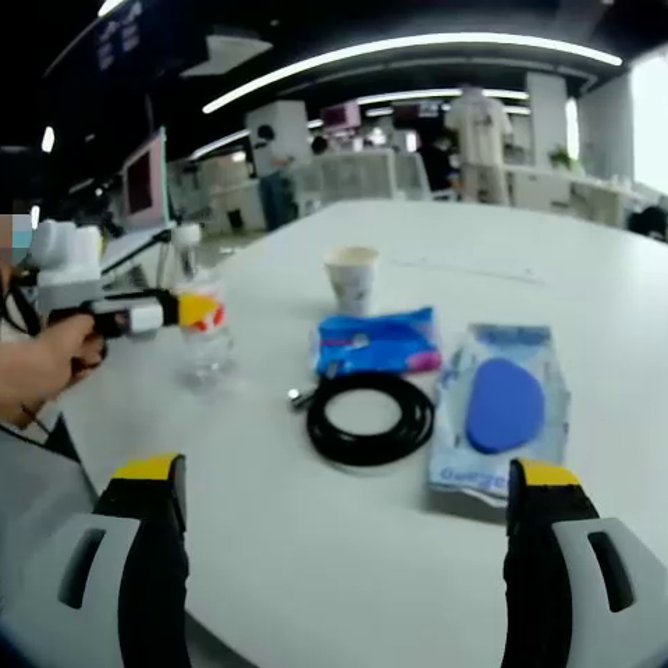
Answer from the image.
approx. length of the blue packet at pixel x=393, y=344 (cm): 12.7
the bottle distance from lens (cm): 29.5
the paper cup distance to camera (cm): 36.2
